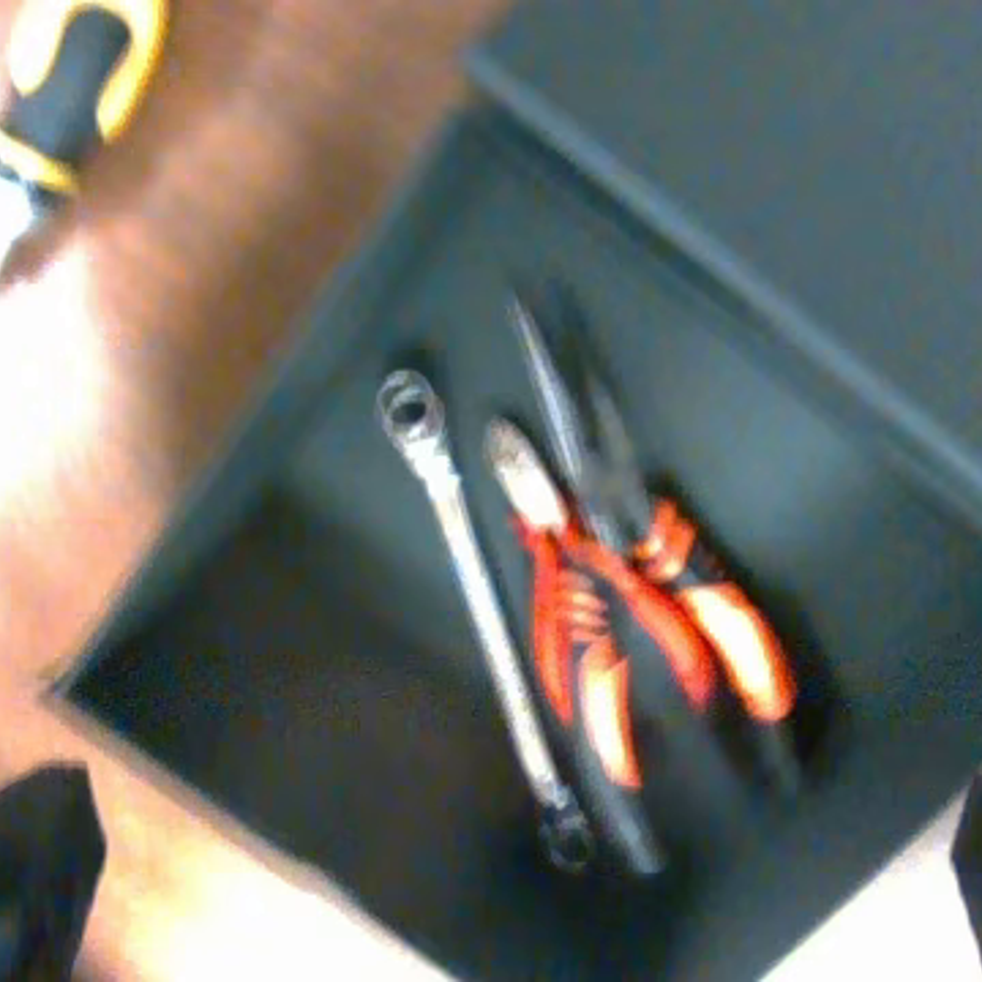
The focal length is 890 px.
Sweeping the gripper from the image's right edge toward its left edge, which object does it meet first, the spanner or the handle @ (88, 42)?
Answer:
the spanner
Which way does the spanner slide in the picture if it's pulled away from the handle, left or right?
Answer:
right
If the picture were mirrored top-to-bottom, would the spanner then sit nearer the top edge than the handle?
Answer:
yes
